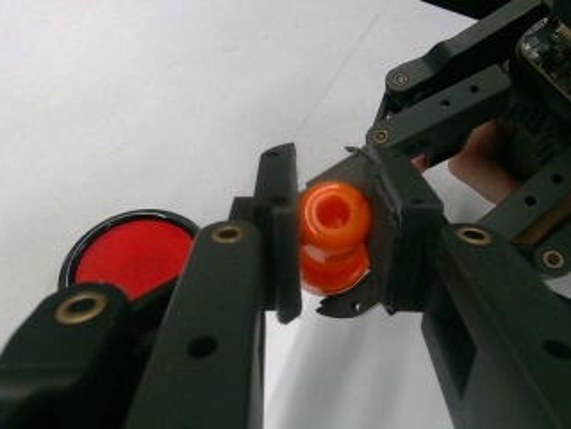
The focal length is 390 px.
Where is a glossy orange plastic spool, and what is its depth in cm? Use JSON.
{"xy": [332, 208], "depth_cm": 9.8}
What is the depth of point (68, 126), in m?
0.235
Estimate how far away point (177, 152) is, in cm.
23.6
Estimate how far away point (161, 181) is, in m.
0.222
